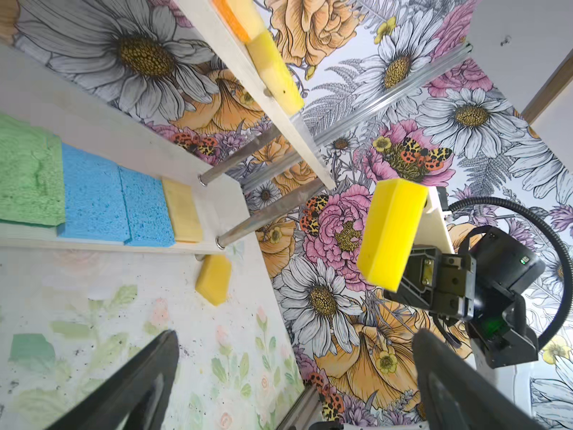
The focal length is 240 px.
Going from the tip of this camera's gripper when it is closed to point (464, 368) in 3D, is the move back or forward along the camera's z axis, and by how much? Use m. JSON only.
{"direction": "back", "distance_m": 0.026}

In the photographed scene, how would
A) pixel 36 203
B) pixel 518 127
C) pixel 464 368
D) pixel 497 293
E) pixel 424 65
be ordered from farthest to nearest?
pixel 424 65 > pixel 518 127 > pixel 497 293 > pixel 36 203 > pixel 464 368

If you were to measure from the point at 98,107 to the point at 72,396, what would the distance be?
0.473 meters

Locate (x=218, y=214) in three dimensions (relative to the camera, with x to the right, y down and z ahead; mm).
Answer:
(-201, -2, 735)

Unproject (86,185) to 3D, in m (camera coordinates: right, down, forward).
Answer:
(-0.259, -0.036, 0.325)

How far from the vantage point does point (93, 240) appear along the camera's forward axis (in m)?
0.313

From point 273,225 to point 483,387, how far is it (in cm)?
92.6

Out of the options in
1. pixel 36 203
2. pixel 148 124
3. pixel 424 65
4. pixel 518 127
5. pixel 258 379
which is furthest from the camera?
pixel 424 65

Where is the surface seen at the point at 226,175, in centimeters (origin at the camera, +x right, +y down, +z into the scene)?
(-23.1, -14.8, 95.2)

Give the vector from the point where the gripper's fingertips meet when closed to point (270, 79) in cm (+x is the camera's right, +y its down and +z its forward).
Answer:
(-1.6, -15.0, 9.7)

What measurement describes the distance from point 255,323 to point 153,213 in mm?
399

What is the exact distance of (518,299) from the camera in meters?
0.293

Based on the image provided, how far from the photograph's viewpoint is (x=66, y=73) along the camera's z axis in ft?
1.589

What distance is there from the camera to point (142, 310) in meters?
0.406

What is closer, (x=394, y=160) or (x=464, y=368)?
(x=464, y=368)

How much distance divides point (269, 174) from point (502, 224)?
2.605 ft

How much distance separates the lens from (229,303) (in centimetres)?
60.3

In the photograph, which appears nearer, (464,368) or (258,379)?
(464,368)

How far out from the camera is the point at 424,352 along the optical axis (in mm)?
87

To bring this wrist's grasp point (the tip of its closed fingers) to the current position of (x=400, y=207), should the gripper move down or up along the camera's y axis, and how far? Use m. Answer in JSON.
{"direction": "up", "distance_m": 0.054}

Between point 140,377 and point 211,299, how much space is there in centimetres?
49.3

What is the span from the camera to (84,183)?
0.324m

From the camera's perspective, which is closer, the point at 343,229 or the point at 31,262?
the point at 31,262

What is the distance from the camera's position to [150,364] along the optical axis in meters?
0.081

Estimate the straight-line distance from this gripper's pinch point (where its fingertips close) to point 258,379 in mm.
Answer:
576

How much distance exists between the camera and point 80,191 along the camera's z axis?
1.031ft

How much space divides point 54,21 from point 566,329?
126.1 cm
